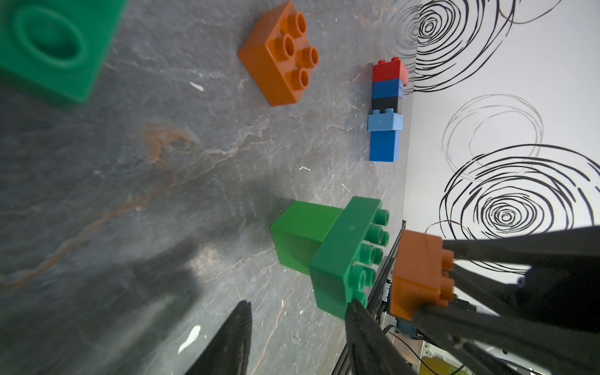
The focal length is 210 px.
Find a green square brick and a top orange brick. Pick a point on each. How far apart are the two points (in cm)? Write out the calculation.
Green square brick: pixel (301, 229), depth ≈ 12.7 cm
Top orange brick: pixel (278, 55), depth ≈ 9.7 cm
Offset across the image ≈ 8.2 cm
Depth offset = 12.7 - 9.7 = 3.0 cm
Distance = √(offset across the image² + depth offset²) = √(8.2² + 3.0²) = 8.7 cm
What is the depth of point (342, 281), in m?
0.09
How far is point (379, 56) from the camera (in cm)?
28.6
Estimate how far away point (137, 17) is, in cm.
6.9
